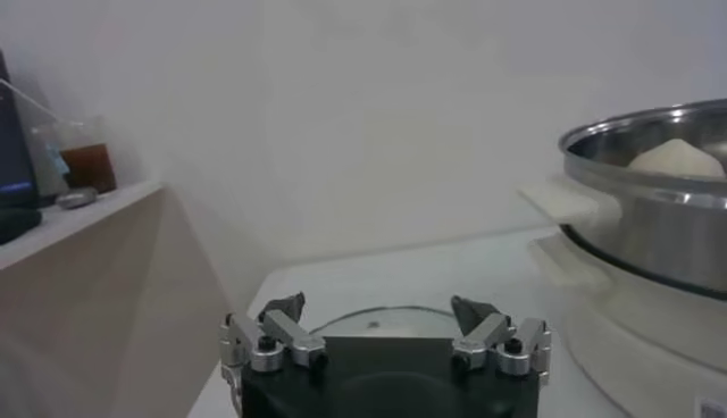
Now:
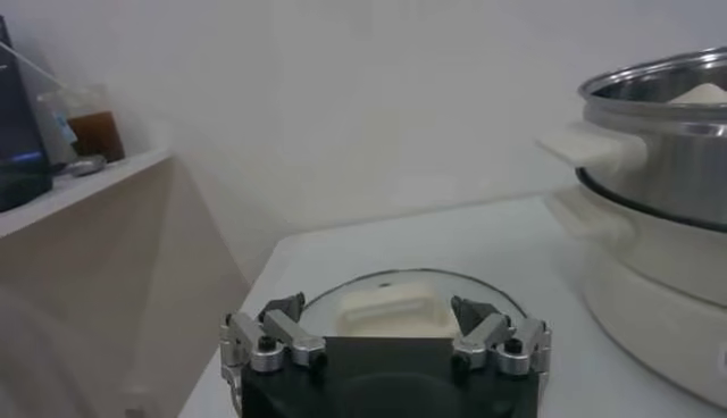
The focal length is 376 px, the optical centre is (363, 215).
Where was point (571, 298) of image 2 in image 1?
[556, 339]
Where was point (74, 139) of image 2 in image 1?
[66, 170]
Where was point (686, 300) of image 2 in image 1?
[662, 352]
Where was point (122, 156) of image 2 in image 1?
[113, 187]
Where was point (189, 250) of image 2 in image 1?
[177, 281]
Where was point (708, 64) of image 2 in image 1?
[677, 118]
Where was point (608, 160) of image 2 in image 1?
[585, 217]
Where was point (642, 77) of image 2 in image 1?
[617, 130]
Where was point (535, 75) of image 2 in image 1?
[520, 117]
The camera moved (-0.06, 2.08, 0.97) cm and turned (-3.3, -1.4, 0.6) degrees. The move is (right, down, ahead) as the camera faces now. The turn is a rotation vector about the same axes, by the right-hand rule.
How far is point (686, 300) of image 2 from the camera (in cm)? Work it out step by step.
Same point in image 1: (662, 352)
Lens distortion: small
With the camera's turn undone = (662, 352) rotated by (3.3, 1.4, -0.6) degrees = (673, 327)
Disparity in y = 327 − 300 = 27 px
Pixels from centre = 327 − 215 = 112 px
Depth = (focal length × move down − pixels from centre × move ahead) ÷ disparity = (376 × 2.08 − 112 × 0.97) ÷ 27 = (782.08 − 108.64) ÷ 27 = 673.44 ÷ 27 = 24.9 cm
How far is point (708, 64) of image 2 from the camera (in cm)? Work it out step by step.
Same point in image 1: (677, 118)
Lens distortion: small
With the camera's turn undone = (677, 118) rotated by (3.3, 1.4, -0.6) degrees = (697, 89)
Disparity in y = 89 − 64 = 25 px
Pixels from centre = 89 − 215 = -126 px
Depth = (focal length × move down − pixels from centre × move ahead) ÷ disparity = (376 × 2.08 − (-126) × 0.97) ÷ 25 = (782.08 − (-122.22)) ÷ 25 = 904.3 ÷ 25 = 36.2 cm
